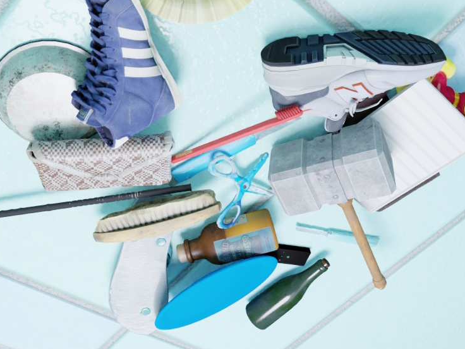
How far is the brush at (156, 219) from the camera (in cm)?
84.4
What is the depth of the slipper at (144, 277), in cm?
93.4
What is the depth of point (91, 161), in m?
0.758
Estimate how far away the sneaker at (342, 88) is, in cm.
78.1
